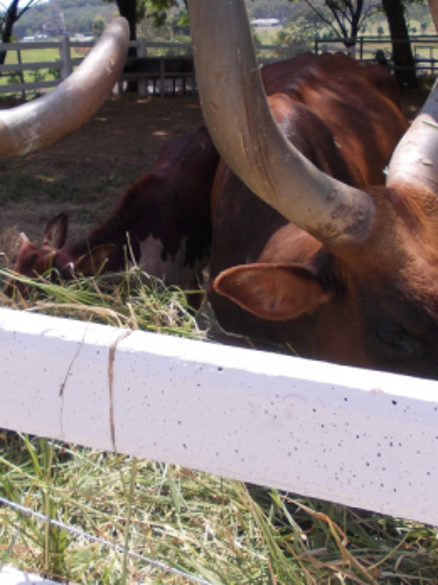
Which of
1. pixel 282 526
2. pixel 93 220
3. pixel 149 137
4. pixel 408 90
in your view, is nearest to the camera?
pixel 282 526

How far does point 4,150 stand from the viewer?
12.4 ft

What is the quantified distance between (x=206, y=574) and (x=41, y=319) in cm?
71

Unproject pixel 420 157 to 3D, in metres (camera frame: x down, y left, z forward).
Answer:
(-0.50, -0.75, 3.02)

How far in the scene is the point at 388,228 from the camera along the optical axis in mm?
2598

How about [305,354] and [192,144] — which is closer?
[305,354]

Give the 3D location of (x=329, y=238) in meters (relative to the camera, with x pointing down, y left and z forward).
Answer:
(-0.17, -0.35, 2.55)

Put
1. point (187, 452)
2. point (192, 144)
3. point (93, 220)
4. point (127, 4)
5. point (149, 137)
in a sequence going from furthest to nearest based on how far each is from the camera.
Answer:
point (127, 4) > point (149, 137) > point (93, 220) > point (192, 144) > point (187, 452)

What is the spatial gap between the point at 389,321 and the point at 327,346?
0.96ft

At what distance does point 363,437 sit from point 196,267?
3242 mm

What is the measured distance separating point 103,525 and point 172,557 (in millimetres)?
208

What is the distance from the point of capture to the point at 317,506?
8.11ft

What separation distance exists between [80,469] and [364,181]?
2632 mm

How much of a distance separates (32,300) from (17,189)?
6.39 m

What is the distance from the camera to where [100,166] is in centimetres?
1056

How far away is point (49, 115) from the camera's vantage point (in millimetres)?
3794

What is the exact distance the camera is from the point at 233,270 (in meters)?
2.54

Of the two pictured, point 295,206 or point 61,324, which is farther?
point 295,206

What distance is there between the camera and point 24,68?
15.9m

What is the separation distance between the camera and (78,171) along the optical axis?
399 inches

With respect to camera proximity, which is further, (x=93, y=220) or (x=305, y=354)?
(x=93, y=220)

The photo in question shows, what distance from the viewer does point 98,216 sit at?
310 inches

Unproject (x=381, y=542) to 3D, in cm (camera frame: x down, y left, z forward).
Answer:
(67, -44, 228)
